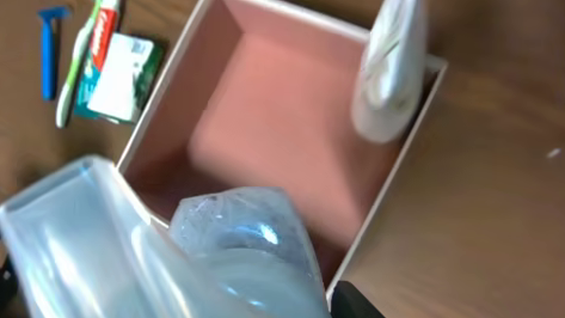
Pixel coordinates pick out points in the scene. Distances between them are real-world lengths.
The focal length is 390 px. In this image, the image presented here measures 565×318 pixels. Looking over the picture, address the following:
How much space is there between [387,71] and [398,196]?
16.8cm

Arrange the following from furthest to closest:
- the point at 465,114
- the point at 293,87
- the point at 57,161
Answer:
the point at 57,161 > the point at 293,87 > the point at 465,114

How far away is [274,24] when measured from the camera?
0.334m

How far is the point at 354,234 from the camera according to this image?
34.7cm

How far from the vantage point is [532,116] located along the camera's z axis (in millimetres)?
337

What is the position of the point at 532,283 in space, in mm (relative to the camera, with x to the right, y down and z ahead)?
(193, 98, 318)

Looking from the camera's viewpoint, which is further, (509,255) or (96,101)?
(96,101)

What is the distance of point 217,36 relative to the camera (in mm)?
356

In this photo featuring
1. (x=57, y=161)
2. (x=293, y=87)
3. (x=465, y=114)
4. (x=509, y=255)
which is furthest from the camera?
(x=57, y=161)

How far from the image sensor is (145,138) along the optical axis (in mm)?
322

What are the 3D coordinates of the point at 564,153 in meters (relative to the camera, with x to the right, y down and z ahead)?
(0.221, -0.004, 0.328)

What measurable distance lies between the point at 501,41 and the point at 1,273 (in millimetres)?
460

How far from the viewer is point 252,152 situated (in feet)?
1.236

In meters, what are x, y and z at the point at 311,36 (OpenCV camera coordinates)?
(0.022, -0.099, 0.322)

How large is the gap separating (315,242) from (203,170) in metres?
0.130

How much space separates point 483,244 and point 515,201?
0.043 meters

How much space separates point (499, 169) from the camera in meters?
0.335

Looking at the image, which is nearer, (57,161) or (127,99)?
(127,99)

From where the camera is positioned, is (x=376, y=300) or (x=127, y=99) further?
(x=127, y=99)

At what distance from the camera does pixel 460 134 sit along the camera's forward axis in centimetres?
34.5

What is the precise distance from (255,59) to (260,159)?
10.2cm

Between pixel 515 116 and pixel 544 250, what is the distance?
0.356 feet

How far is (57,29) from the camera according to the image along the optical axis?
0.450 m
